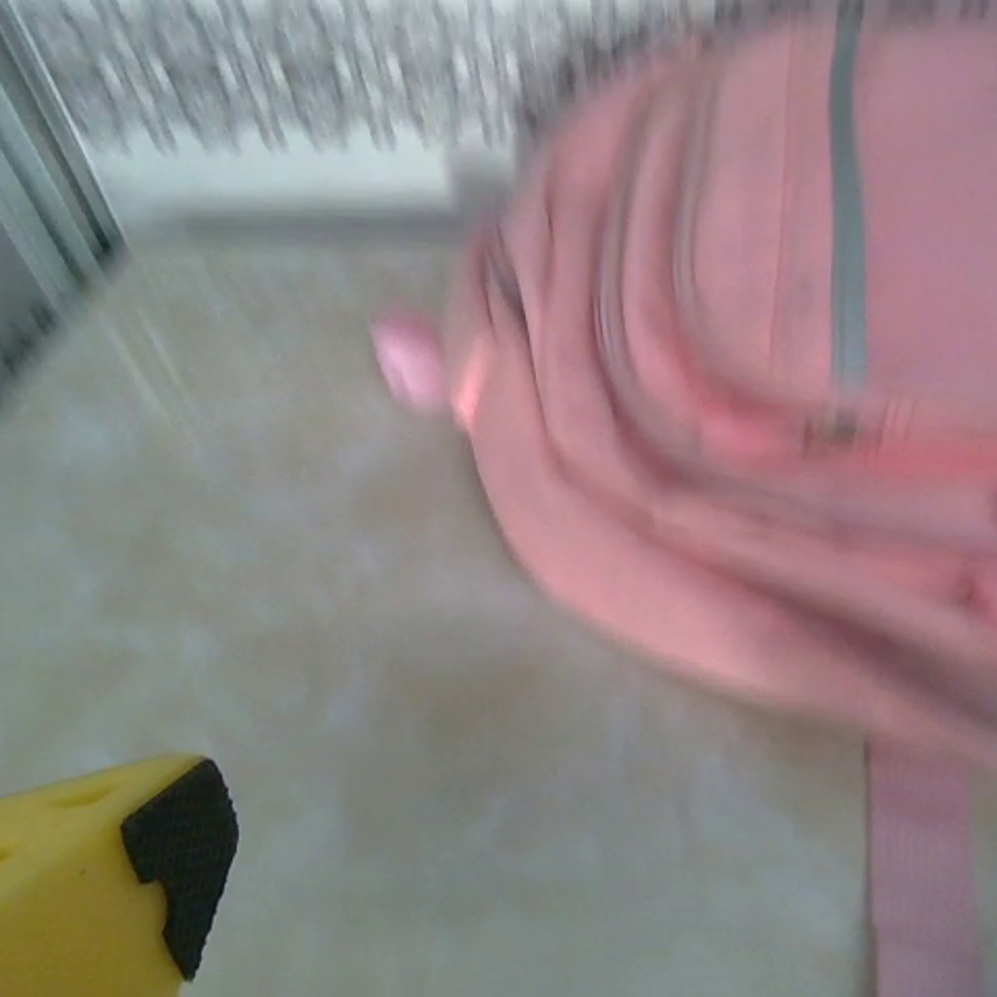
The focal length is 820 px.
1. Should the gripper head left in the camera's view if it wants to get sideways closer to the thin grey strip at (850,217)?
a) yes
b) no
b)
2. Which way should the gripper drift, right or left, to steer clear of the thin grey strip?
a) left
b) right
a)
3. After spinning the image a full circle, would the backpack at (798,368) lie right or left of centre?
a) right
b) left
a)
